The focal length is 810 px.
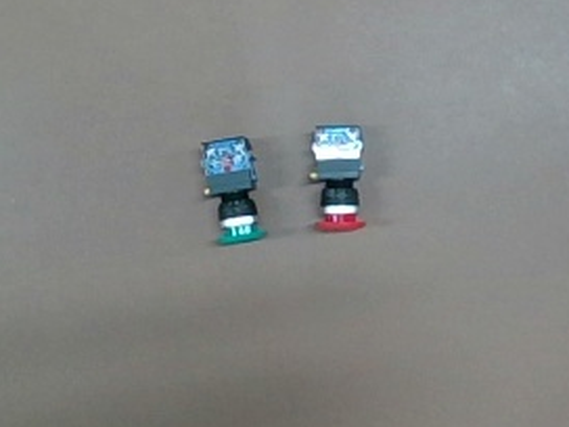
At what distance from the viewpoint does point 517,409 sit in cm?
62.6

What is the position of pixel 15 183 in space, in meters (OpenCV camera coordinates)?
(-0.210, -0.024, 0.662)

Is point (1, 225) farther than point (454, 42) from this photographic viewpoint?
Yes

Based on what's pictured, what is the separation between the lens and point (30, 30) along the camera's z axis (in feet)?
2.139

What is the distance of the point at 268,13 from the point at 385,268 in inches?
8.57

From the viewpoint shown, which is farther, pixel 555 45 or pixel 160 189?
pixel 160 189

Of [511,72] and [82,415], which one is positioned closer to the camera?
[511,72]

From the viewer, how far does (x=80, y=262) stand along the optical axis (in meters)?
0.660

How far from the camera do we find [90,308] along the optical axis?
2.172 ft

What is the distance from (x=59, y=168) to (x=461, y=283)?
328 mm

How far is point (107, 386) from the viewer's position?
665 millimetres

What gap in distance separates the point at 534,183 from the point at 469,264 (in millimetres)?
81

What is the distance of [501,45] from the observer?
607mm

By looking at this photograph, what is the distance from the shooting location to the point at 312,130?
63.1 cm

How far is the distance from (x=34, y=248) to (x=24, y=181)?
0.053m

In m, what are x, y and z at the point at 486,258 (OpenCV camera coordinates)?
(0.158, 0.035, 0.620)

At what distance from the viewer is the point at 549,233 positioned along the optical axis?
612 mm

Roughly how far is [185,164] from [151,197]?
1.48 inches

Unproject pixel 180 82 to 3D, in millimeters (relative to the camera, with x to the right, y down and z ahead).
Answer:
(-79, -102, 640)

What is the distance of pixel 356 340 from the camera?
2.092 feet

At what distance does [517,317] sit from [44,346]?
37.6 cm
